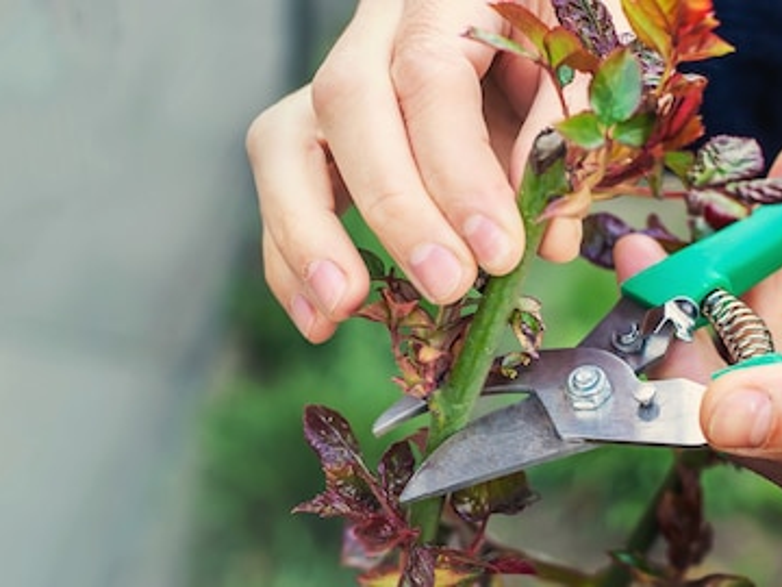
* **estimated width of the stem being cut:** 0.8 centimetres.
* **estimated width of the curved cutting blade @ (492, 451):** 1.6 centimetres.
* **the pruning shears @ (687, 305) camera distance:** 59.3 centimetres.
